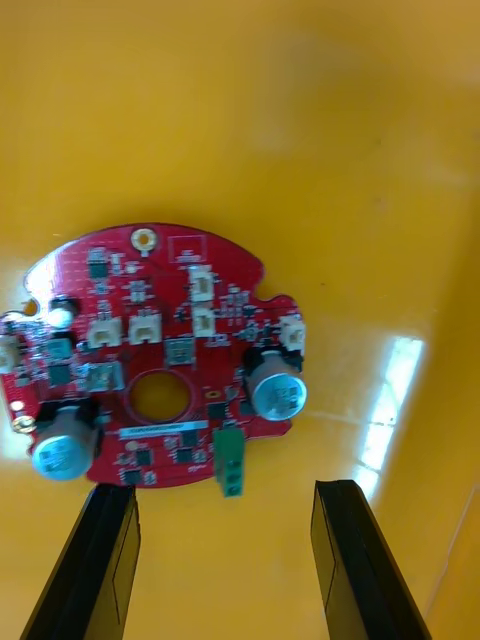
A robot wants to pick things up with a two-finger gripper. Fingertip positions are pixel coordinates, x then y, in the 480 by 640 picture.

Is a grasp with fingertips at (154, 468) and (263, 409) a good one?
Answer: No

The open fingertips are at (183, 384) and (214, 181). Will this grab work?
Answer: No

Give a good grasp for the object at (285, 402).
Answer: [[214, 409], [329, 349]]

